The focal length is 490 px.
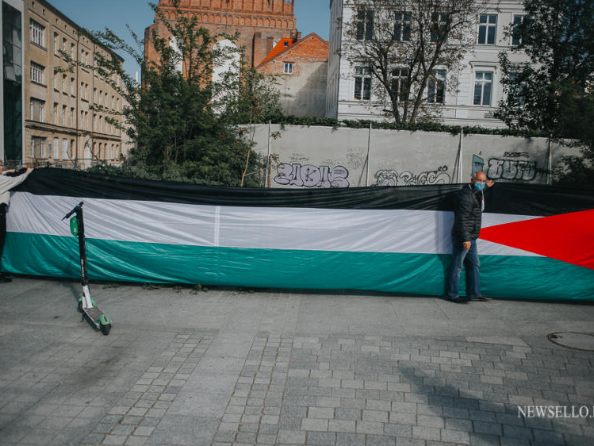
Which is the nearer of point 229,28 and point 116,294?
point 116,294

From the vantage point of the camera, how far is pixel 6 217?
26.7 ft

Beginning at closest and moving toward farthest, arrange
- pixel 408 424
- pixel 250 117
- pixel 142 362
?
pixel 408 424 → pixel 142 362 → pixel 250 117

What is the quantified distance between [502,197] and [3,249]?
8.09 metres

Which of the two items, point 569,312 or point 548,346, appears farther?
point 569,312

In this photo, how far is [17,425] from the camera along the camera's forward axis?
12.1 ft

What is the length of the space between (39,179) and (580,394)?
8.06 metres

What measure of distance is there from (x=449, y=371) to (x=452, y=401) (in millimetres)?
641

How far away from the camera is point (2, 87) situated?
37.2 m

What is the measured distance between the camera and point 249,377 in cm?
462

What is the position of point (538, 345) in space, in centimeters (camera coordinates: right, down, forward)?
(273, 139, 554)

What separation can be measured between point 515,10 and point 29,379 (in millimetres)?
38070

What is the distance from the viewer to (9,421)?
3749mm

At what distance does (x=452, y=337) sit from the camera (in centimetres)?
578

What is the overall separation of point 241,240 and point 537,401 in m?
4.66

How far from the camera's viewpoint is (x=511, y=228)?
7621mm

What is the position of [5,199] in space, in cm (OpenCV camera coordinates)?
(-469, -38, 796)

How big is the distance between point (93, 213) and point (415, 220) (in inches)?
200

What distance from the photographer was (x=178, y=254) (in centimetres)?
762

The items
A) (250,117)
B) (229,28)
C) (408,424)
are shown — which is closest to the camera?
(408,424)

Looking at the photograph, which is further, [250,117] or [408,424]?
[250,117]

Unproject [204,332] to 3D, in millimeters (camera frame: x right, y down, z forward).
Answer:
(-1096, 1288, 5812)

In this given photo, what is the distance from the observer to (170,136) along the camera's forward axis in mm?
10507
